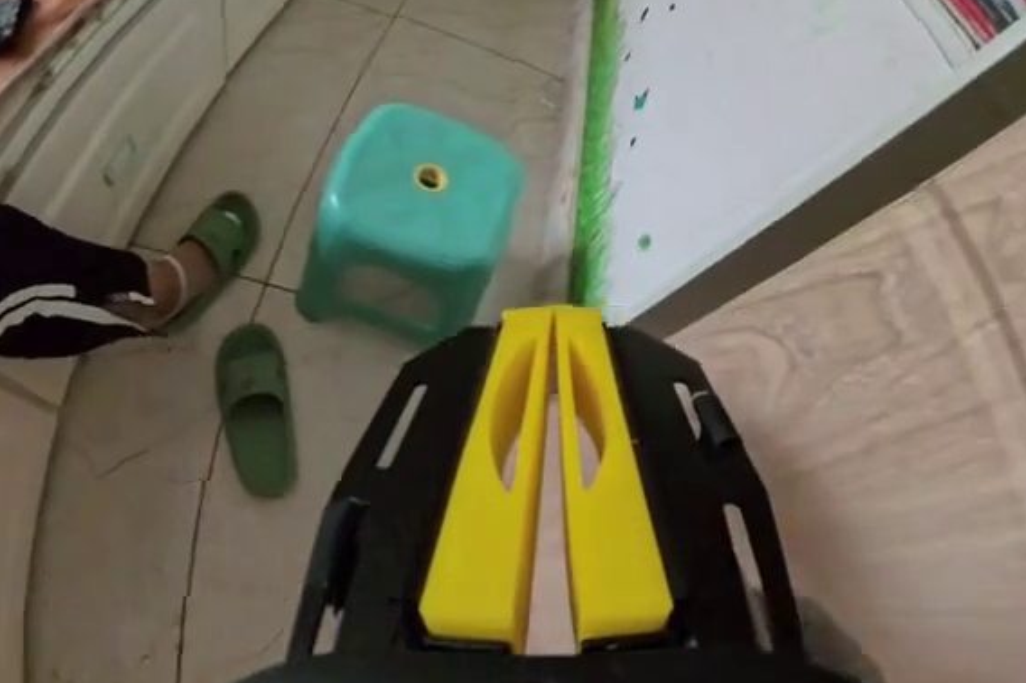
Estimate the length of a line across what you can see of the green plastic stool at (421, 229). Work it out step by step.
Actual size ≈ 29.8 cm
Edge pixels: (320, 202), (505, 252)
Apparent size = √((505 − 320)² + (252 − 202)²) = 192 px
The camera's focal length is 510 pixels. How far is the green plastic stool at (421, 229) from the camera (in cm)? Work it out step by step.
Depth = focal length × actual size / apparent size = 510 × 29.8 / 192 = 79.2 cm
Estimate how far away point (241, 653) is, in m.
0.691
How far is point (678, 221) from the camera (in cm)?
73.2
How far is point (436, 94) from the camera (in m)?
1.318
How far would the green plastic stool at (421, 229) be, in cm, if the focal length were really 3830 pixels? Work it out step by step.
Depth = focal length × actual size / apparent size = 3830 × 29.8 / 192 = 594.4 cm
